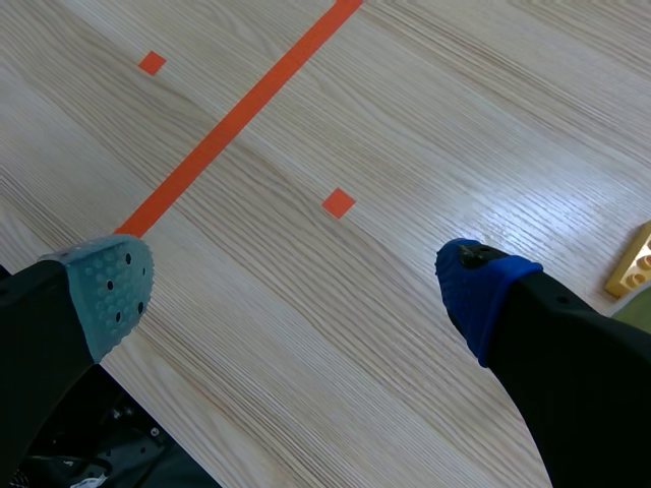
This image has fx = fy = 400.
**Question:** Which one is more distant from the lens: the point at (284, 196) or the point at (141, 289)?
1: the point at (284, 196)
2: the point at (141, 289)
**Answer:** 1

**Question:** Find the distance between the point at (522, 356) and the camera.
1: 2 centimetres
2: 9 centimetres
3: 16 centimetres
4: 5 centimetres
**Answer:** 2

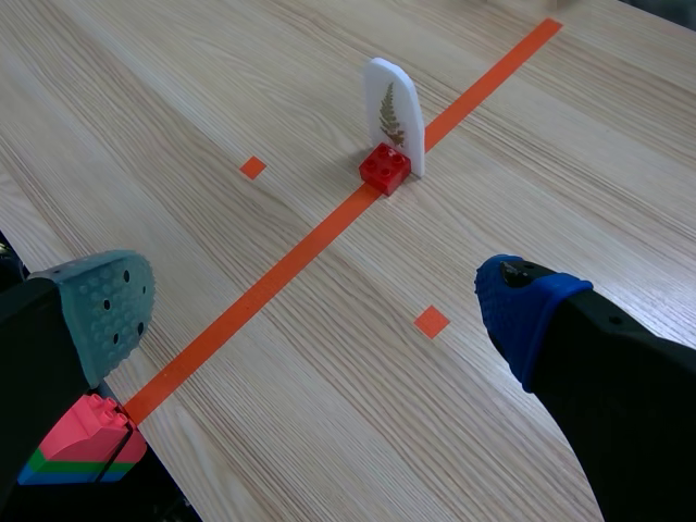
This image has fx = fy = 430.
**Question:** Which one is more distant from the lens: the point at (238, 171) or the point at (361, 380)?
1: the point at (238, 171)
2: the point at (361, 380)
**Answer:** 1

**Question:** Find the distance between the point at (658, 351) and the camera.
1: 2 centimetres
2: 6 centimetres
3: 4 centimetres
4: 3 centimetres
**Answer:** 2

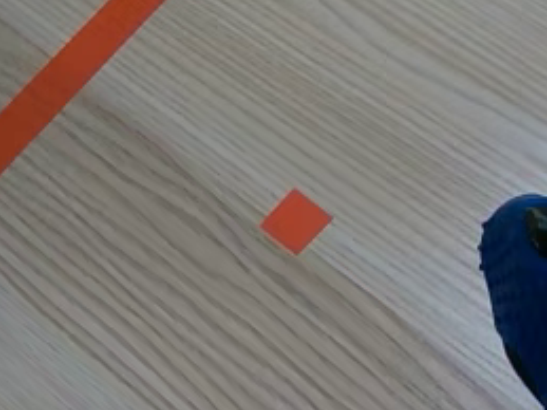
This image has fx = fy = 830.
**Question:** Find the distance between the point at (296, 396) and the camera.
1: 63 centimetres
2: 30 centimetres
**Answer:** 2

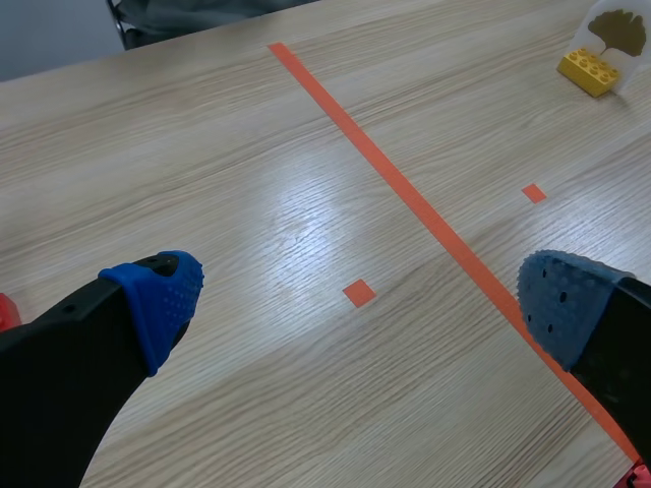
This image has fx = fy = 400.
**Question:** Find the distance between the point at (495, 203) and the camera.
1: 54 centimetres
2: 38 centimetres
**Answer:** 2

